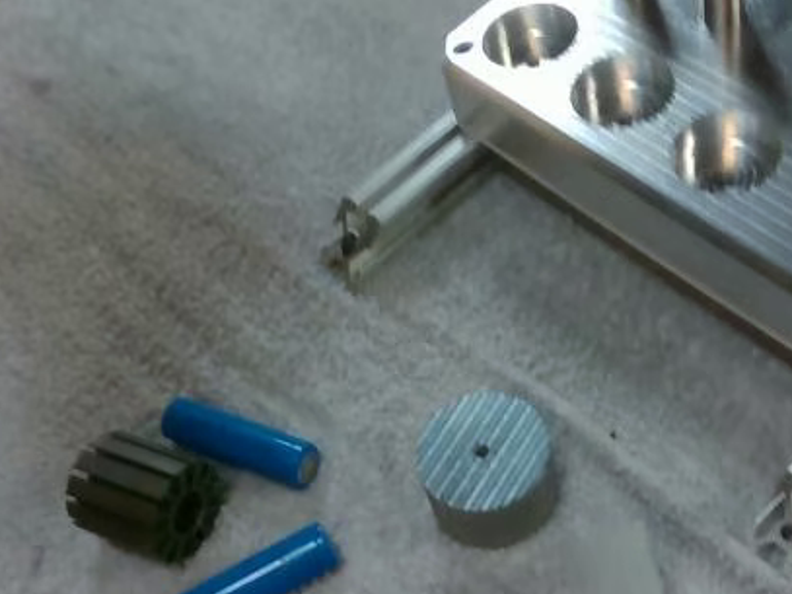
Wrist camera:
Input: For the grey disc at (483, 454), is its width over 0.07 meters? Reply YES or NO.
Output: NO
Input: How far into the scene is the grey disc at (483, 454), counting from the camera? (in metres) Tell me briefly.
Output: The distance between the lens and the grey disc at (483, 454) is 0.424 meters.
